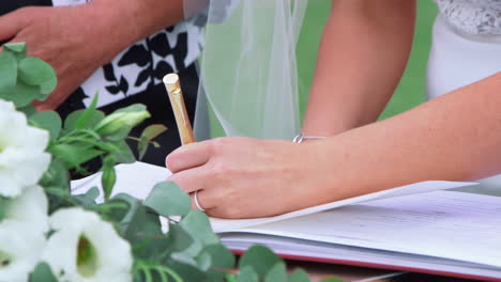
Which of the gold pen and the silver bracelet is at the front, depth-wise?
the gold pen
